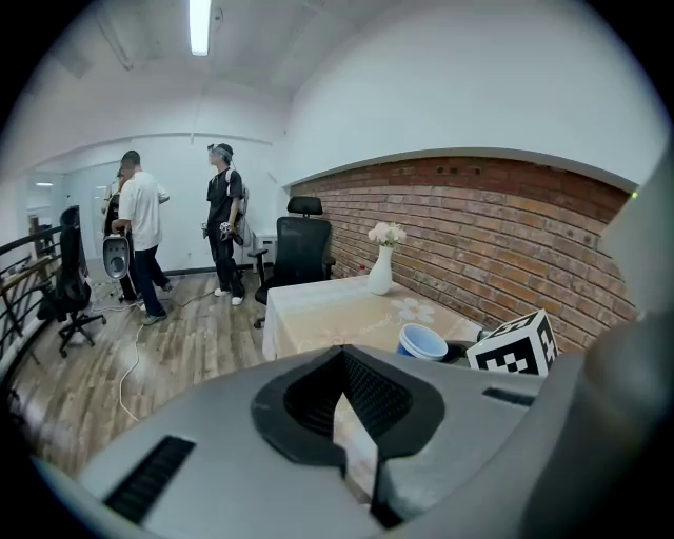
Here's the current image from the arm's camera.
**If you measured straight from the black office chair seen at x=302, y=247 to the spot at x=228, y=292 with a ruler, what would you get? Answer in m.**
1.228 metres

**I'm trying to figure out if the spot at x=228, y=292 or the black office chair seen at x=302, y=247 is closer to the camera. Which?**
The black office chair seen at x=302, y=247

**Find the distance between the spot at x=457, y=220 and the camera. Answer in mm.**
649 millimetres

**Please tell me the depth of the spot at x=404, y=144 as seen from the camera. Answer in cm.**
66.8 centimetres

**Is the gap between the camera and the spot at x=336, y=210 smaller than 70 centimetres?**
No

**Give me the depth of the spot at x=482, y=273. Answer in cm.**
57.4 centimetres

